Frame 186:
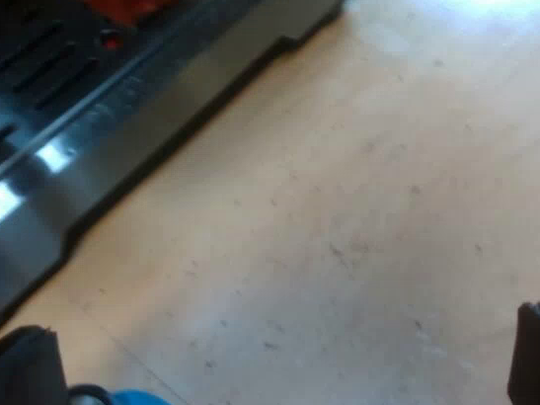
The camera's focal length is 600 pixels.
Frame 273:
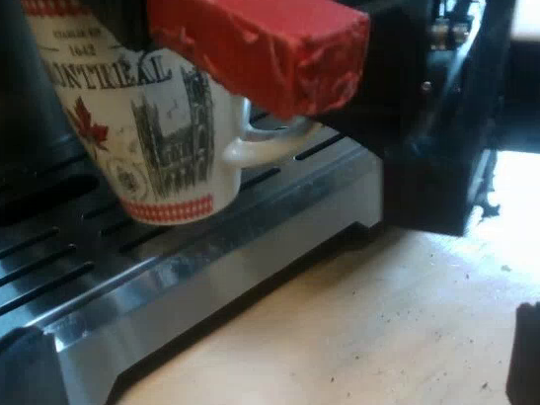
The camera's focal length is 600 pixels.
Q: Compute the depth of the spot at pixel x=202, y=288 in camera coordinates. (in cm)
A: Approx. 26.3 cm
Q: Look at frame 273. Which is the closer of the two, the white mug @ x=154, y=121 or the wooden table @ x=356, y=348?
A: The white mug
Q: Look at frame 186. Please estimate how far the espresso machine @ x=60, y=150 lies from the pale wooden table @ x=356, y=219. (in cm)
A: Approx. 13.5 cm
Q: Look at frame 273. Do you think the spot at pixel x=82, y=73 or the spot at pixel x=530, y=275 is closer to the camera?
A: The spot at pixel x=82, y=73
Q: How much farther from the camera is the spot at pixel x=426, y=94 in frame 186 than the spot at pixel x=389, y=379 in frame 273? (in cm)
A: 4.9 cm
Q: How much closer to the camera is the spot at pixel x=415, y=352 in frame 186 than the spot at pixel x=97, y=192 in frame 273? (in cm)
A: 4.5 cm
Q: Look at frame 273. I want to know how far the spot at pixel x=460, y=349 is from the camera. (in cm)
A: Approx. 28.7 cm
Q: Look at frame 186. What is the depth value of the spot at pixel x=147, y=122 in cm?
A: Approx. 26.9 cm
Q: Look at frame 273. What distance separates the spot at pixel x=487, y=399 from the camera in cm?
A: Approx. 26.5 cm
